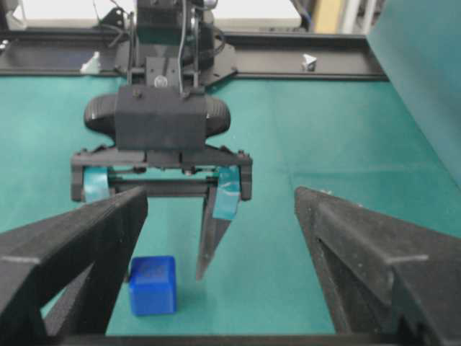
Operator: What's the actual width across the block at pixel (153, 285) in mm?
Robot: 37 mm.
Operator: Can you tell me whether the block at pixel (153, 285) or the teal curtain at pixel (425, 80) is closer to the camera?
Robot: The block.
